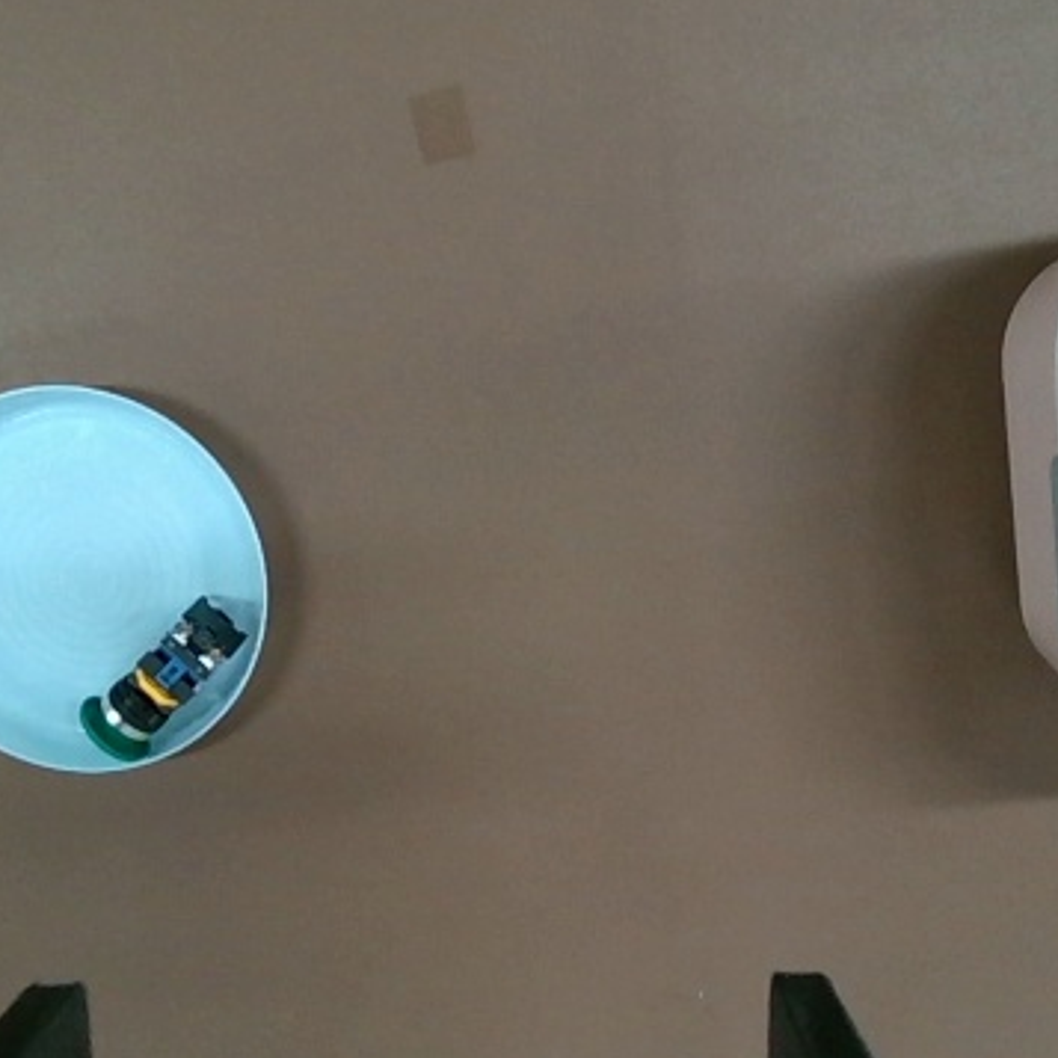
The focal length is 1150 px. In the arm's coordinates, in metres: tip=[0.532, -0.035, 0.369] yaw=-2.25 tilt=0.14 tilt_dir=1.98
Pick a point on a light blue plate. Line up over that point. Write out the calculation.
Light blue plate: at (63, 520)
Going straight down, the gripper lands at: (542, 523)
Error right in the picture ≈ -0.226 m
Error up in the picture ≈ 0.004 m
Picture right, in the arm's axes = (cos(yaw), sin(yaw)) = (cos(-2.25), sin(-2.25)) = (-0.628, -0.778)
Picture up, in the arm's axes = (-sin(yaw), cos(yaw)) = (0.778, -0.628)
Move = error right * picture right + error up * picture up = -0.226 * (-0.628, -0.778) + 0.004 * (0.778, -0.628) = (0.145, 0.173) m
Target = tip + move = (0.532, -0.035) + (0.145, 0.173) = (0.677, 0.138) m
Length of the move = sqrt(0.145^2 + 0.173^2) = 0.226 m
Already lined up (within 0.02 m)? 0.226 >= 0.02, so no
